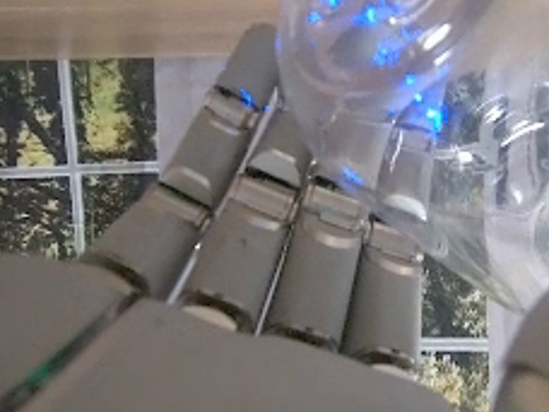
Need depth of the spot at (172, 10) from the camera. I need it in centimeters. About 50.4 centimeters.
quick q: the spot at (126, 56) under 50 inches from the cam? yes
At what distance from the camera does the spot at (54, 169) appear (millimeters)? Close to 747 millimeters.
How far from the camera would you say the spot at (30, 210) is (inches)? Maybe 30.0 inches.
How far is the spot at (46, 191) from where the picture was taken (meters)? Around 0.752 meters.
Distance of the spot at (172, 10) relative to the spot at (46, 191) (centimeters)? 34.4 centimeters or so.
